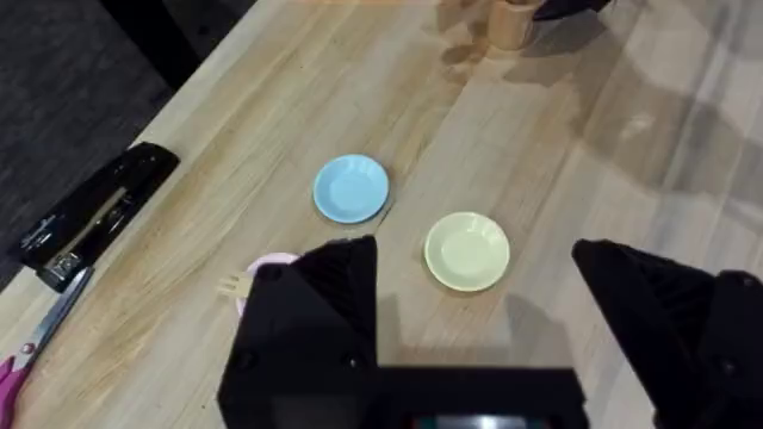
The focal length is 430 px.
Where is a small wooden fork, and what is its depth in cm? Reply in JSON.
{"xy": [231, 284], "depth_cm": 43.6}
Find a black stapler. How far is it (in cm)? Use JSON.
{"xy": [101, 215], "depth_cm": 45.4}
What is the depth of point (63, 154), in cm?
162.2
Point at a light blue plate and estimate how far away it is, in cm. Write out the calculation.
Position in the image: (351, 190)
Edge pixels: (312, 188), (389, 188)
Apparent size = 389 − 312 = 77 px
Physical size ≈ 8.0 cm
Depth = focal length × physical size / apparent size = 430 × 8.0 / 77 = 44.7 cm
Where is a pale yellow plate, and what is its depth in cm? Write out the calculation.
Position in the image: (469, 250)
Edge pixels: (423, 251), (509, 251)
Apparent size = 509 − 423 = 86 px
Physical size ≈ 8.1 cm
Depth = focal length × physical size / apparent size = 430 × 8.1 / 86 = 40.5 cm
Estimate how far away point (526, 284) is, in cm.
40.6
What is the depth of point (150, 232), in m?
0.47
